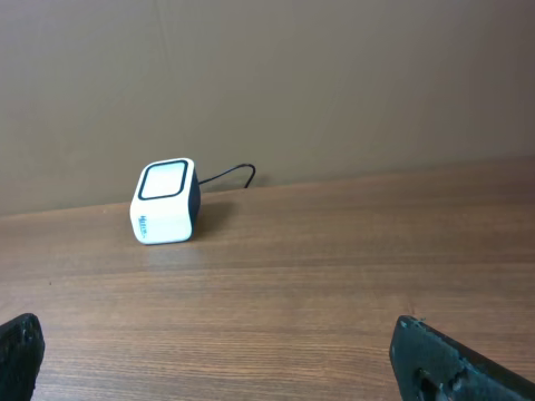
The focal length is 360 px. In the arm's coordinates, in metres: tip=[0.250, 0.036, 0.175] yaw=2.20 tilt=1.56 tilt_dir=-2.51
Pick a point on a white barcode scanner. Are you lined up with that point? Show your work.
White barcode scanner: at (167, 195)
Where the gripper would land if lowered vertically: below the picture
Gap right in the picture ≈ -0.102 m
Gap up in the picture ≈ 0.405 m
Picture right, in the arm's axes = (cos(yaw), sin(yaw)) = (cos(2.20), sin(2.20)) = (-0.589, 0.808)
Picture up, in the arm's axes = (-sin(yaw), cos(yaw)) = (-0.808, -0.589)
Move = gap right × picture right + gap up × picture up = -0.102 × (-0.589, 0.808) + 0.405 × (-0.808, -0.589) = (-0.267, -0.321) m
Target = tip + move = (0.250, 0.036) + (-0.267, -0.321) = (-0.017, -0.285) m
Length of the move = √((-0.267)² + (-0.321)²) = 0.418 m
Lined up (within 0.02 m)? 0.418 ≥ 0.02, so no
